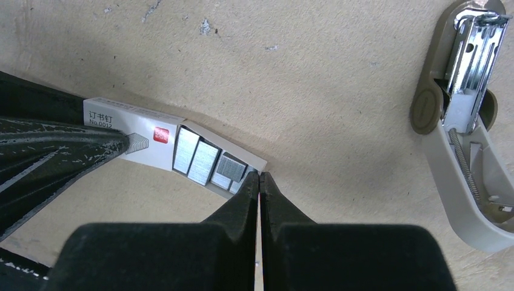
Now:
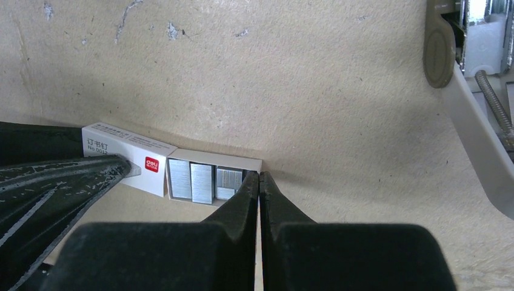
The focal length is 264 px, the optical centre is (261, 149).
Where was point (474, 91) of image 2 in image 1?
[449, 143]
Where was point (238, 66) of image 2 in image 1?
[259, 75]
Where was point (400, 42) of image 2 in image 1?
[397, 91]
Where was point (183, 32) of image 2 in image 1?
[216, 31]
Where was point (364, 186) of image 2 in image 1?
[340, 202]
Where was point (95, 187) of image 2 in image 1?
[92, 158]
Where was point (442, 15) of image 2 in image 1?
[434, 79]
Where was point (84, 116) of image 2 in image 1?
[81, 83]
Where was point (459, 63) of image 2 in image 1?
[441, 119]
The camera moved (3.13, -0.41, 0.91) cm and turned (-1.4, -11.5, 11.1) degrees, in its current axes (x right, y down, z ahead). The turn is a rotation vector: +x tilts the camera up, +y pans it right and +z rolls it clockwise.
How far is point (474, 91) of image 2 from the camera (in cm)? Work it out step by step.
Match in image 1: (449, 143)
Lens distortion: small
With the camera's turn undone = (449, 143) rotated by (1.4, 11.5, -11.1) degrees = (537, 86)
Disparity in x = 537 − 474 = 63 px
Pixels from centre = 537 − 261 = 276 px
Depth = (focal length × move right − pixels from centre × move ahead) ÷ disparity = (264 × 3.13 − 276 × 0.91) ÷ 63 = (826.32 − 251.16) ÷ 63 = 575.16 ÷ 63 = 9.1 cm
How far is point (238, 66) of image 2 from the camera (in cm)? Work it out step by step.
Match in image 1: (259, 75)
Lens distortion: small
With the camera's turn undone = (259, 75) rotated by (1.4, 11.5, -11.1) degrees = (297, 64)
Disparity in x = 297 − 238 = 59 px
Pixels from centre = 297 − 261 = 36 px
Depth = (focal length × move right − pixels from centre × move ahead) ÷ disparity = (264 × 3.13 − 36 × 0.91) ÷ 59 = (826.32 − 32.76) ÷ 59 = 793.56 ÷ 59 = 13.5 cm
